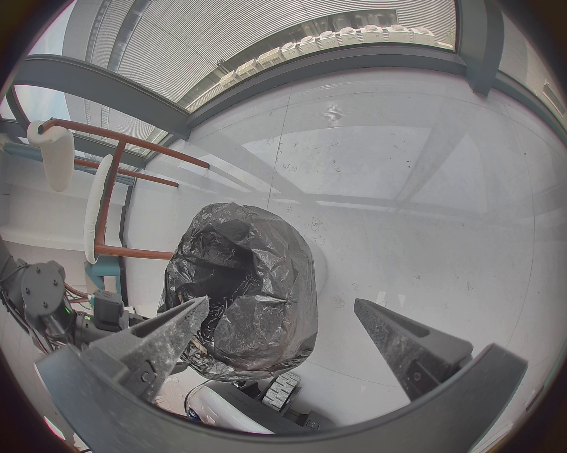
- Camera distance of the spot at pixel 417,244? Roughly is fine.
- Relative to the camera, the spot at pixel 417,244 sits at a depth of 26 centimetres.
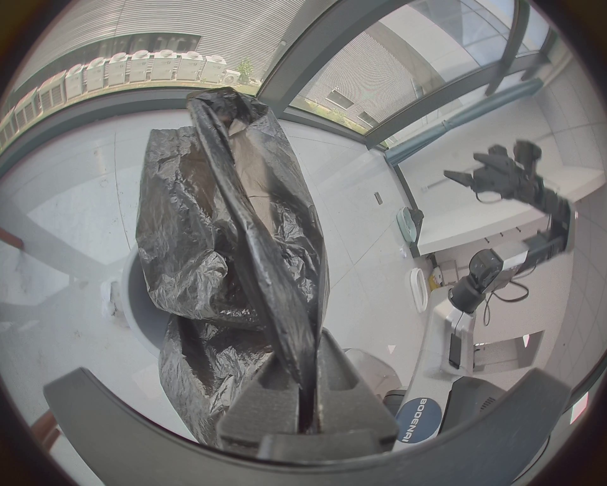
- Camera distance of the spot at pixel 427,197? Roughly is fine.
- Relative to the camera, the spot at pixel 427,197 sits at a depth of 220 centimetres.
